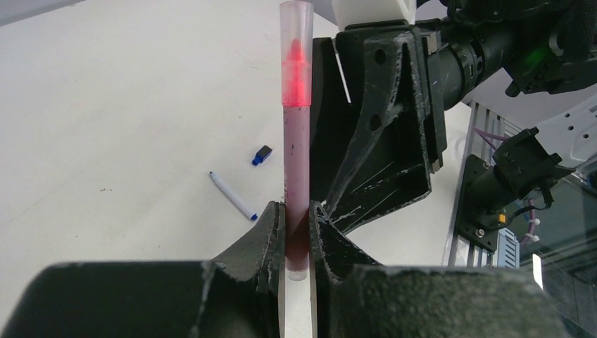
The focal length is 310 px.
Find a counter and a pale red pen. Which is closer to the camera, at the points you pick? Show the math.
Counter: pixel (105, 105), depth ≈ 40.1 cm
Pale red pen: pixel (296, 155), depth ≈ 12.7 cm
Comparison: 12.7 < 40.1
Closer to the camera: pale red pen
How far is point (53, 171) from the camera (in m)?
0.333
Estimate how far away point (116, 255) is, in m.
0.307
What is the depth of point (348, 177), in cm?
16.9
